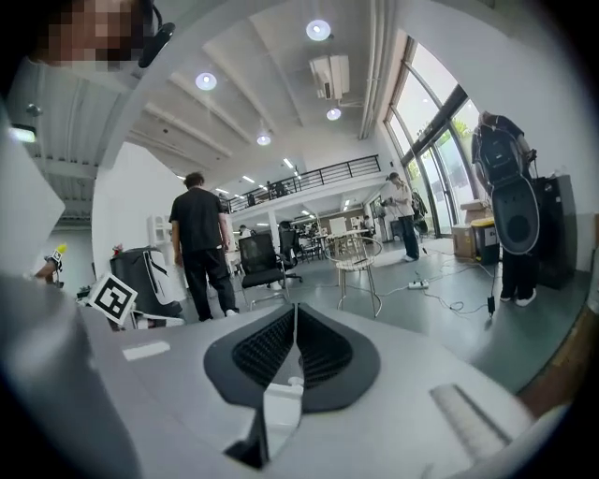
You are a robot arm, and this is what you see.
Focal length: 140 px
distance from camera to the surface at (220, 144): 5.5 meters
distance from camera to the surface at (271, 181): 8.4 meters
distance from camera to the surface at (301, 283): 2.4 meters
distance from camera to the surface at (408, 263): 2.0 meters
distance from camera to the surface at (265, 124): 5.2 meters
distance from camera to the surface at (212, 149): 5.5 meters
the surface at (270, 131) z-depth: 5.7 meters
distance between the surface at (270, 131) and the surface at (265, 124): 0.5 meters
